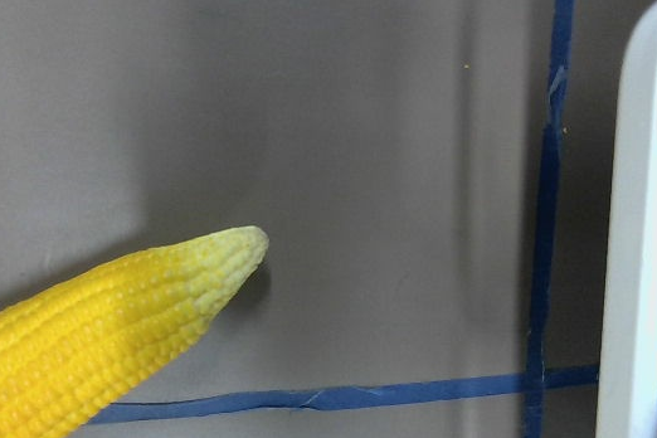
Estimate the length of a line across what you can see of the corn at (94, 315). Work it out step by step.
True size ≈ 4.3 cm
Edge pixels: (70, 279), (140, 381)
Size in the image = sqrt((140 - 70)^2 + (381 - 279)^2) = 124 px
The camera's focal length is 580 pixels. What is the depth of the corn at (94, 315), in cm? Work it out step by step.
Depth = focal length * true size / size in the image = 580 * 4.3 / 124 = 20.1 cm
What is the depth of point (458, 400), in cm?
28.1
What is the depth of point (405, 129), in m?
0.25
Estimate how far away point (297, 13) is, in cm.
23.1
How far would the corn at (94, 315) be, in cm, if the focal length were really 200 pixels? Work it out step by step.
Depth = focal length * true size / size in the image = 200 * 4.3 / 124 = 6.9 cm
